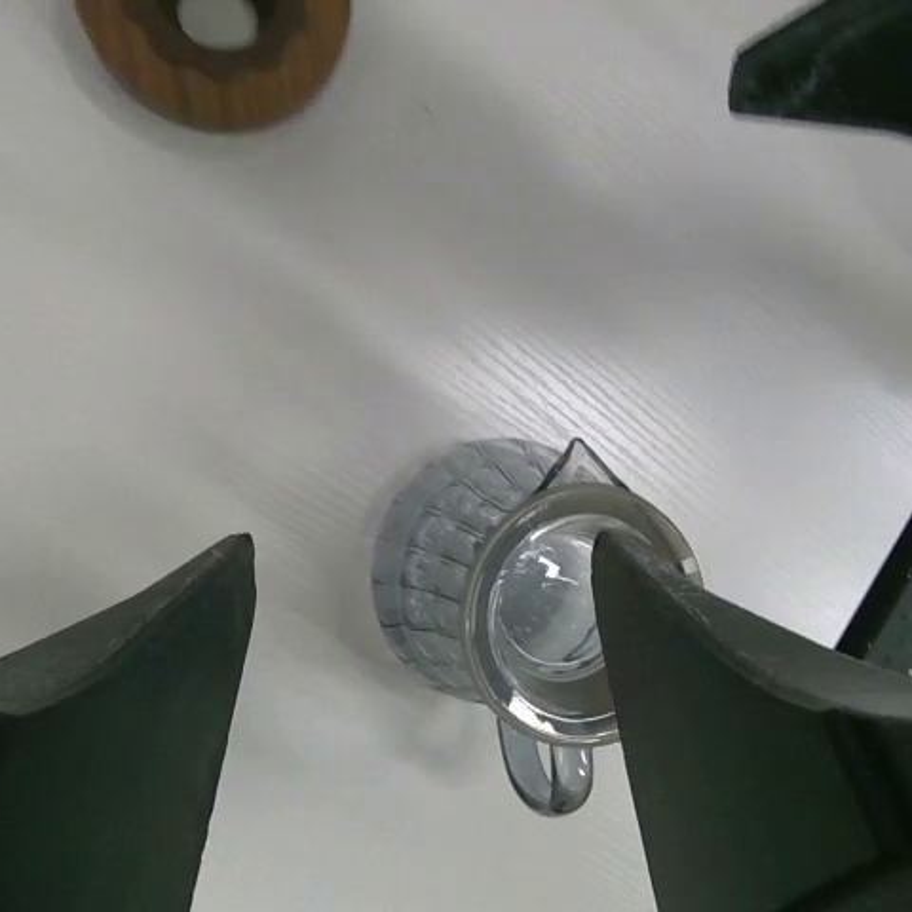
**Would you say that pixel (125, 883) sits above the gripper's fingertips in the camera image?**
no

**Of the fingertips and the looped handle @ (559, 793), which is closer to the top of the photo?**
the fingertips

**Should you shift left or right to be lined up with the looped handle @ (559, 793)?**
right

